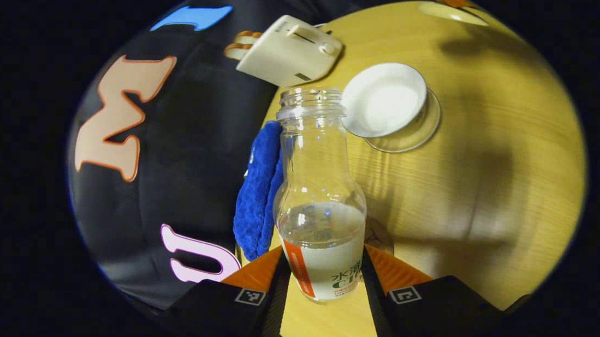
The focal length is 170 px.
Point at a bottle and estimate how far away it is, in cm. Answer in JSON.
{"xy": [320, 194], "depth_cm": 8.8}
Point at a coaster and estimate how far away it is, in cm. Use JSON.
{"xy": [379, 237], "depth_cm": 15.1}
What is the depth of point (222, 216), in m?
0.46
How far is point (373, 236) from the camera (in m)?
0.15
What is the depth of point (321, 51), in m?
0.23
